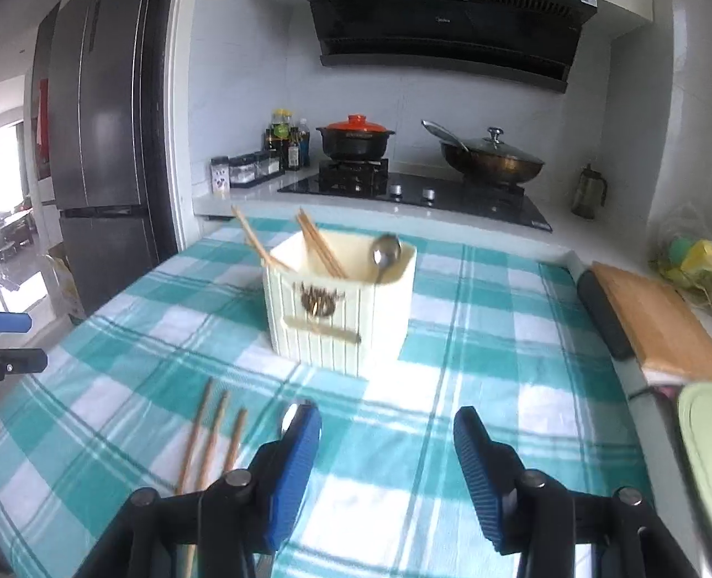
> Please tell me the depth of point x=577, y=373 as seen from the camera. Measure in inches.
The depth is 15.3 in.
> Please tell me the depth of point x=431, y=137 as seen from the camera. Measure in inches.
The depth is 46.5 in.
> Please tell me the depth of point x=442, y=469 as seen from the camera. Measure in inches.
The depth is 11.1 in.
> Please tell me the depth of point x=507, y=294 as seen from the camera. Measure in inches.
The depth is 22.6 in.
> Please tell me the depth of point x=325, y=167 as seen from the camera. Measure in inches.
The depth is 40.6 in.
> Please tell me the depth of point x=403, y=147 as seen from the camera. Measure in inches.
The depth is 48.5 in.
